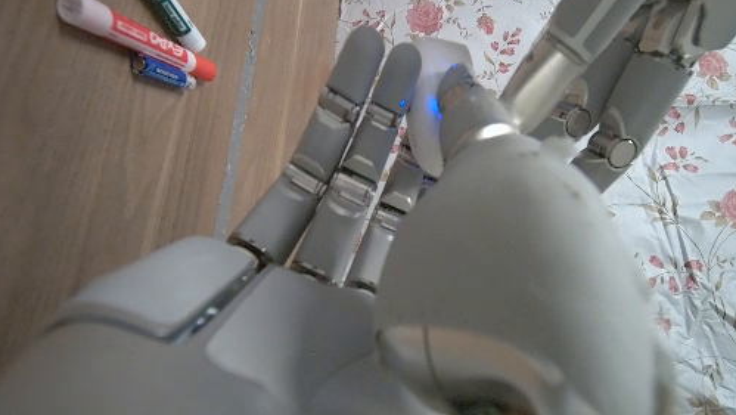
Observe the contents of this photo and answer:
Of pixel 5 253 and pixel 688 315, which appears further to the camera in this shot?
pixel 688 315

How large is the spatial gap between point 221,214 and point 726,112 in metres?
0.826

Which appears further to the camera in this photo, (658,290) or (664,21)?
(658,290)

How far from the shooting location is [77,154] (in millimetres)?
214

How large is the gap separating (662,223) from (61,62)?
2.460ft

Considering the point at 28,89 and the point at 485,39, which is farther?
the point at 485,39

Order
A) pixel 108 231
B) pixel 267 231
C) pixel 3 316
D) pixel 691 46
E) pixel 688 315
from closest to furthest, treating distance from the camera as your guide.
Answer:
pixel 267 231
pixel 691 46
pixel 3 316
pixel 108 231
pixel 688 315

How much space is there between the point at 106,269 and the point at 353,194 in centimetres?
20.6

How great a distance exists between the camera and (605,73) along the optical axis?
148 mm

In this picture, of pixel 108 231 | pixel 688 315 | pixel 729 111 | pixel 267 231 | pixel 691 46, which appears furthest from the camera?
pixel 729 111

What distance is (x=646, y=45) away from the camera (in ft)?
0.437

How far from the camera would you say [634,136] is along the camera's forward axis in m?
0.142

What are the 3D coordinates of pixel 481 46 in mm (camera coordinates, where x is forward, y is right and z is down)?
(664, 238, -307)

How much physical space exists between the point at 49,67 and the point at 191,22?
0.374ft

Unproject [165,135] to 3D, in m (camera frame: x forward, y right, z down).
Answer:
(0.279, -0.161, -0.054)

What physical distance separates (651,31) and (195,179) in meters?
0.330

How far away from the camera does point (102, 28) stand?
217 millimetres

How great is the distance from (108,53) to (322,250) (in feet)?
0.754

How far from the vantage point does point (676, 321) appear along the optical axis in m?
0.469

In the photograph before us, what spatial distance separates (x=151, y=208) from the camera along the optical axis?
263mm

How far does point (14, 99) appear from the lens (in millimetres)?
186

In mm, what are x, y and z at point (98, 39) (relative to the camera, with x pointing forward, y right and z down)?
(228, -174, -101)

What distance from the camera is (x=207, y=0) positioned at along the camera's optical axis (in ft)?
1.088
